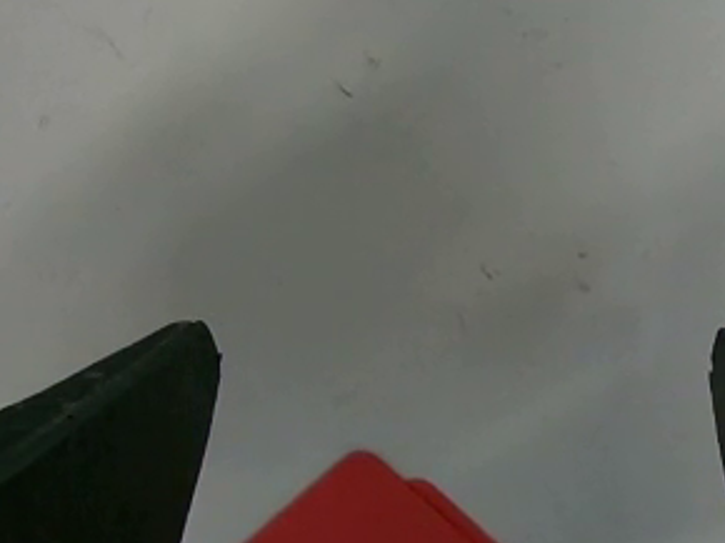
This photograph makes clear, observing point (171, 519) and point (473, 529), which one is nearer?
point (171, 519)

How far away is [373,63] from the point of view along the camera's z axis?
18.1 centimetres

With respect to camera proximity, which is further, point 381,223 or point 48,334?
point 48,334

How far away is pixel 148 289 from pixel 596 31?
10.8 centimetres

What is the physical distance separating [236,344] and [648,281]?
0.288 feet

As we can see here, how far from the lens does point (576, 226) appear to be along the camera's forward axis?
18.2 centimetres

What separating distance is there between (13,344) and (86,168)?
0.05 meters

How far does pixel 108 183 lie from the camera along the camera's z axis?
0.21m

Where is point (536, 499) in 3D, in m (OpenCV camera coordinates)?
(0.037, 0.049, 0.209)

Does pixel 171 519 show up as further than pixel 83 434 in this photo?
Yes

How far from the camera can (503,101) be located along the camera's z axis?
0.579 feet

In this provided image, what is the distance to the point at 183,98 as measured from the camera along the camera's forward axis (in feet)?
0.64

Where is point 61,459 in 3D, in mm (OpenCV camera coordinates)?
(-30, 19, 105)

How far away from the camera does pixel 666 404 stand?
7.52 inches

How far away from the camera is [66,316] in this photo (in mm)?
223

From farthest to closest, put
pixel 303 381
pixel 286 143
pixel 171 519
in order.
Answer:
pixel 303 381 > pixel 286 143 > pixel 171 519

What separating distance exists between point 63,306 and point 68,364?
0.01m

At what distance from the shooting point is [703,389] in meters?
0.19

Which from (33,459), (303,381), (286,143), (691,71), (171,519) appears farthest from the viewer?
(303,381)

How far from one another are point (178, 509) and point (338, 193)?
7.4cm

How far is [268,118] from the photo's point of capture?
19.1 centimetres

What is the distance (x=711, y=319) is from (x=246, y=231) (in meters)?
0.09

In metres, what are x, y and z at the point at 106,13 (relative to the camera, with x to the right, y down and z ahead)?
(-0.048, -0.049, 0.192)
